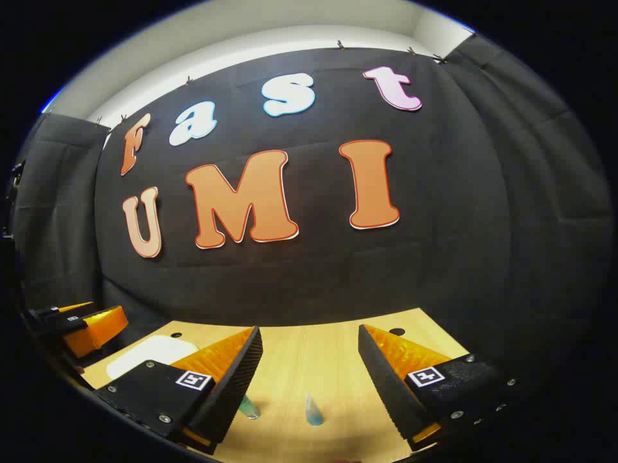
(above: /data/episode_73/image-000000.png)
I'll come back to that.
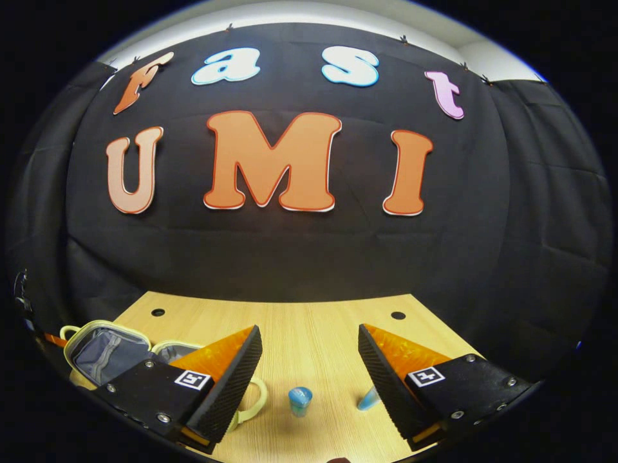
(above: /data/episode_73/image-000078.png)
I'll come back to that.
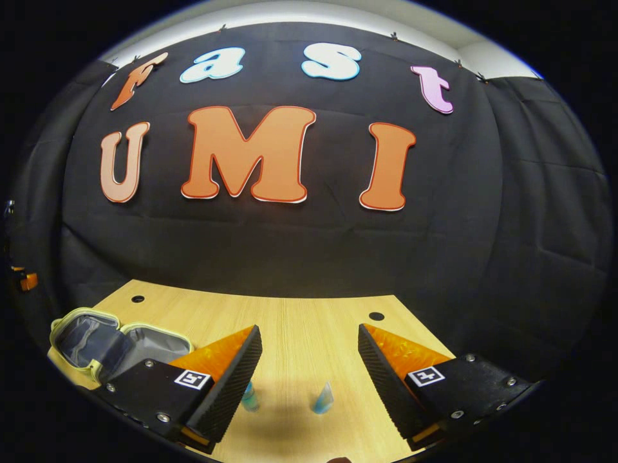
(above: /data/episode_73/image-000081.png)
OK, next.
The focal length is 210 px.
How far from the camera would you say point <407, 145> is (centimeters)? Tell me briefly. Close to 54.6 centimetres.
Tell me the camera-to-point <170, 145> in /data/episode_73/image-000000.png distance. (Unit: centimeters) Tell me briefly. 60.4 centimetres, roughly.
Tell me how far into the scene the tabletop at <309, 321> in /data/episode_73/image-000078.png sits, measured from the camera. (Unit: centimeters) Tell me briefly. About 59.7 centimetres from the camera.
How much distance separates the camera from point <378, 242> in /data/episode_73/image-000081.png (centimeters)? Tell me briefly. It's roughly 64.7 centimetres from the lens.
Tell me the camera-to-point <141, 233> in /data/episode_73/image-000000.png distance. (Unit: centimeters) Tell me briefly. It's roughly 65.8 centimetres from the lens.
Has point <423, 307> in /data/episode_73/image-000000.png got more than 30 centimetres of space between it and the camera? yes
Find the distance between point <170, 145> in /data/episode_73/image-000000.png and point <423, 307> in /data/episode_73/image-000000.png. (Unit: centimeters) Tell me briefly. It comes to 119.1 centimetres.
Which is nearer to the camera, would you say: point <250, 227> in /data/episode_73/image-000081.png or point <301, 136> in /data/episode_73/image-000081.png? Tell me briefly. point <301, 136> in /data/episode_73/image-000081.png
